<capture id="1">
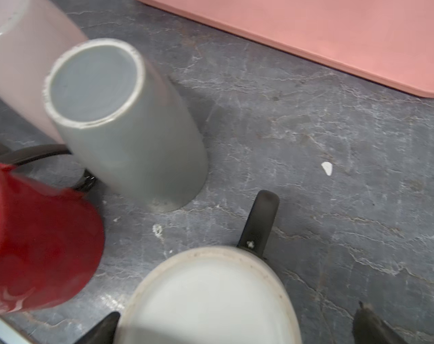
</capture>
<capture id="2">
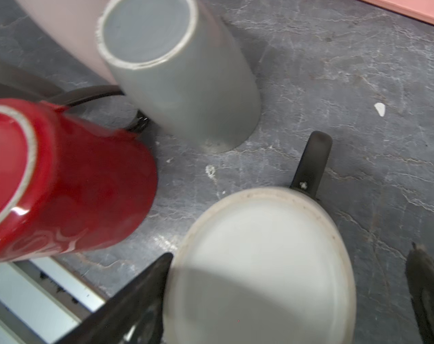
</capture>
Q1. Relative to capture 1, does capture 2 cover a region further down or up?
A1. Down.

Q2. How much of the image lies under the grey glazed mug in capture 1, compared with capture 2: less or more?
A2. Less.

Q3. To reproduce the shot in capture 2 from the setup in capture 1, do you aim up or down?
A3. Down.

